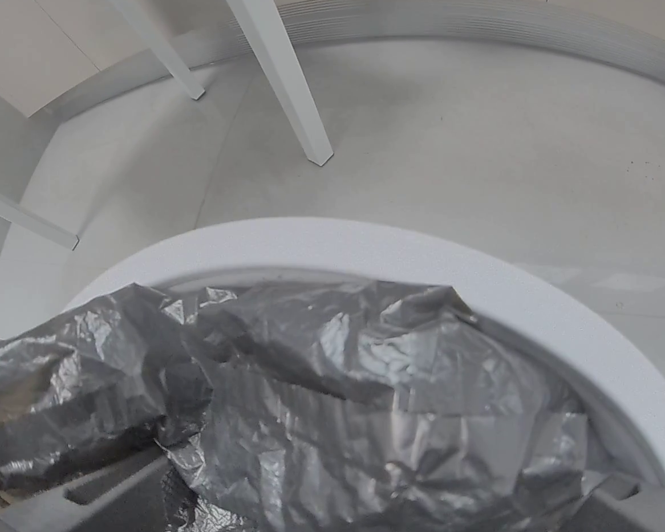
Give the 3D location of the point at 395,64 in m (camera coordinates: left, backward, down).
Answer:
(-0.098, -0.418, -0.323)

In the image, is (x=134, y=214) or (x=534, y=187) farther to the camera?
(x=134, y=214)

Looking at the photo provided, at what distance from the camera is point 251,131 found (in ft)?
1.411

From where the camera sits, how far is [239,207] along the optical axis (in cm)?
38.3

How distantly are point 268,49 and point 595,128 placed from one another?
431 mm

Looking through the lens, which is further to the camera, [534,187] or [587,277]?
[534,187]

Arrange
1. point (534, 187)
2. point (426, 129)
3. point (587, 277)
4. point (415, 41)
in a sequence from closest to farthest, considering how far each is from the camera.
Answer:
point (587, 277) → point (534, 187) → point (426, 129) → point (415, 41)

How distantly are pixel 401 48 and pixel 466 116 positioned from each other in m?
0.195

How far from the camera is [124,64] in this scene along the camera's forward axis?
1.731 ft

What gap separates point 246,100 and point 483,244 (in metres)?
0.436

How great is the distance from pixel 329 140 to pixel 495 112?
0.762 feet

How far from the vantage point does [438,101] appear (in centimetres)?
37.3

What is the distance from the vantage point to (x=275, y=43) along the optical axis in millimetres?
214

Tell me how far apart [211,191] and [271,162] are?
97 millimetres

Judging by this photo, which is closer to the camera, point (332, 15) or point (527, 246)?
point (527, 246)

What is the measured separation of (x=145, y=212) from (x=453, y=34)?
0.593 m

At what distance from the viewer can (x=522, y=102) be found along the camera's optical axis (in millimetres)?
344

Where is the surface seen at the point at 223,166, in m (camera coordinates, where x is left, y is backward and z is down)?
(0.161, -0.417, -0.149)

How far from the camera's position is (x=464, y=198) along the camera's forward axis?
31.6 centimetres

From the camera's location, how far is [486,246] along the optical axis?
0.963ft

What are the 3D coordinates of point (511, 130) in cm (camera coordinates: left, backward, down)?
(-23.2, -33.3, -18.1)

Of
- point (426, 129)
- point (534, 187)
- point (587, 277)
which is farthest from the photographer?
point (426, 129)

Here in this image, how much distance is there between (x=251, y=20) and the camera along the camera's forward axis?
18.9cm
